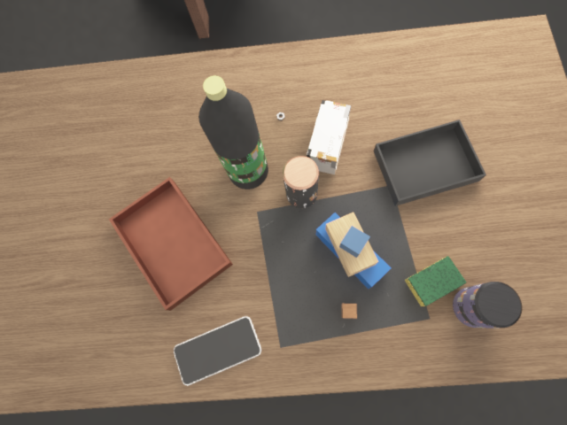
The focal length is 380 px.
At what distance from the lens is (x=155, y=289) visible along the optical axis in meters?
0.746

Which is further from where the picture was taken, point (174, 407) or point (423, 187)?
point (174, 407)

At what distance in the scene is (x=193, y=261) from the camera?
30.91 inches

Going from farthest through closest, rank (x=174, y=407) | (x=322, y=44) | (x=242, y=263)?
(x=174, y=407) > (x=322, y=44) > (x=242, y=263)

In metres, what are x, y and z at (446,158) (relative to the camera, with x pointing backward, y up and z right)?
(-0.810, 0.115, 0.345)

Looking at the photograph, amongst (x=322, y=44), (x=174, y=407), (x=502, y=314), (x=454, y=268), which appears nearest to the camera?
(x=502, y=314)

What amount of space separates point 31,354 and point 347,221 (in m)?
0.672

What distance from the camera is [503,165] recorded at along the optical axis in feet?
2.626

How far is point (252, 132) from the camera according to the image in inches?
24.85

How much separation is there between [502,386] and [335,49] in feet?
3.990

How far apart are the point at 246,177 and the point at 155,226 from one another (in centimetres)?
22.7

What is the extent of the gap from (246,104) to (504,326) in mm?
541

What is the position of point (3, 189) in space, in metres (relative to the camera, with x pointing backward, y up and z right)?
(-0.866, 0.051, -0.632)

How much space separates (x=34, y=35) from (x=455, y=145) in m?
2.020

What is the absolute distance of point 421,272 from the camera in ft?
2.358

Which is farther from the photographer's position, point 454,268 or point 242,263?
point 242,263

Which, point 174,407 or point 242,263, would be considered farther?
point 174,407

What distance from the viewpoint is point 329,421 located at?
51.24 inches

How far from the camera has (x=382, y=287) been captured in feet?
2.451

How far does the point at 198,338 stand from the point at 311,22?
1.552 m

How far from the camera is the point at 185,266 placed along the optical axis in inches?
30.85

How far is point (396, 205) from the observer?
791 millimetres

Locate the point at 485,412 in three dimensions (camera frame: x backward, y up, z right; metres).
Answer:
(-1.277, -0.665, 0.673)
